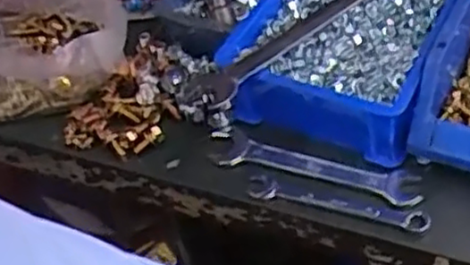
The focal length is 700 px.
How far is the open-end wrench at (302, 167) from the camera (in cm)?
50.8
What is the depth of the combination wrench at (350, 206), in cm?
48.2
